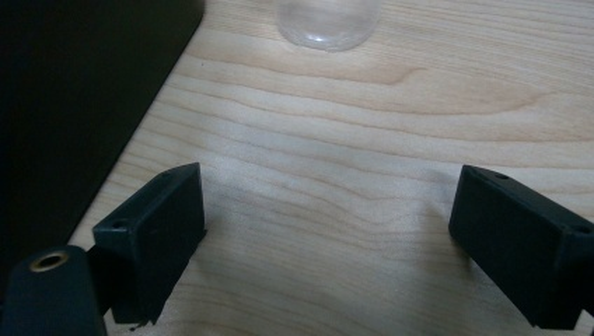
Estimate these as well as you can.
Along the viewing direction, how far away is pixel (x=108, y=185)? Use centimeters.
It's roughly 10.8 centimeters from the lens.
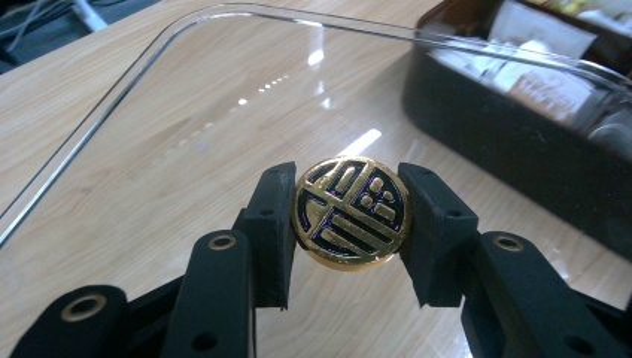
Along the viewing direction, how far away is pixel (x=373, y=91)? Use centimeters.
It's roughly 28.1 centimeters from the lens.
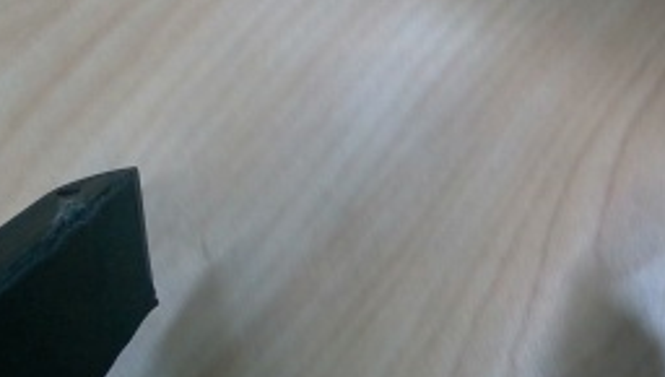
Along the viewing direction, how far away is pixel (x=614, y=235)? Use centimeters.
It's roughly 10.7 centimeters from the lens.
